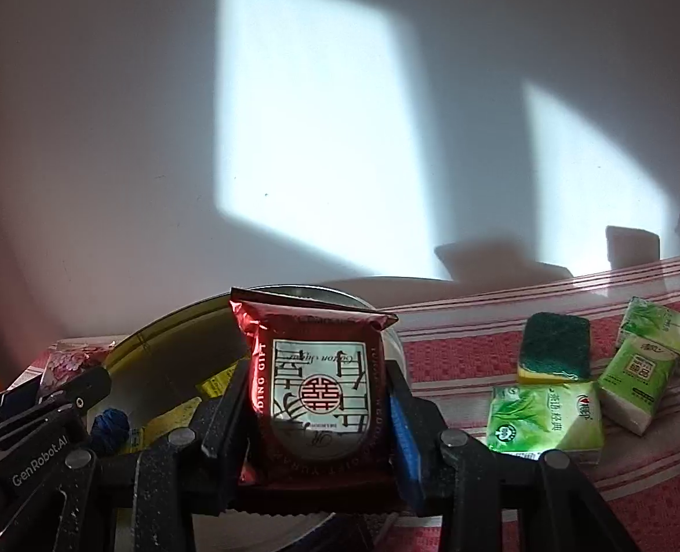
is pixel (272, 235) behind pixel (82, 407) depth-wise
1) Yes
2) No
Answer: 1
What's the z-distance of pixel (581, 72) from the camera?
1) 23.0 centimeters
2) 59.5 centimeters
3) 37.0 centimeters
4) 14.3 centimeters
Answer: 1
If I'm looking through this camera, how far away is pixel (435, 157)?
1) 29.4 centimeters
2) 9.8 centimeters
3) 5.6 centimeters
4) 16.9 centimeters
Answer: 1
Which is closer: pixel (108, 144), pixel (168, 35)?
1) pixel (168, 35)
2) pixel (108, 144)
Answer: 1
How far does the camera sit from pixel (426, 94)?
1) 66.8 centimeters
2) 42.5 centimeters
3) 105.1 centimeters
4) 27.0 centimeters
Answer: 4
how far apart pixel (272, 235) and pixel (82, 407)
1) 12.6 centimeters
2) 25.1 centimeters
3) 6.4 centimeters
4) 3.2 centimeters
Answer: 2
